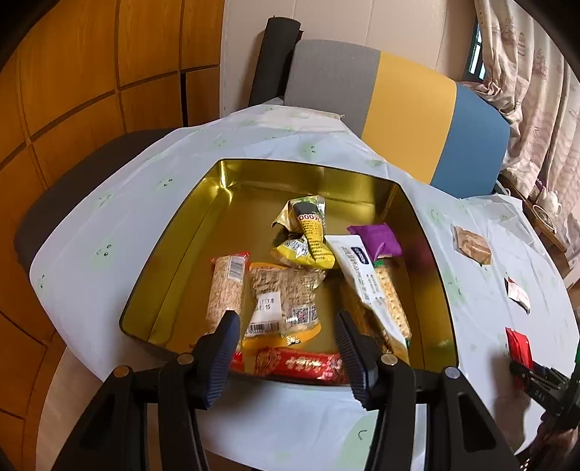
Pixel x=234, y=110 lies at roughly 1280 millimetres from the camera.
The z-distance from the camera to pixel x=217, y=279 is 195 millimetres.
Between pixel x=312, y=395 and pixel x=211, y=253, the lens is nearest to pixel x=312, y=395.
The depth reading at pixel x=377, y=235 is 248 millimetres.
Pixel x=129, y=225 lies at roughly 269 millimetres from the camera.
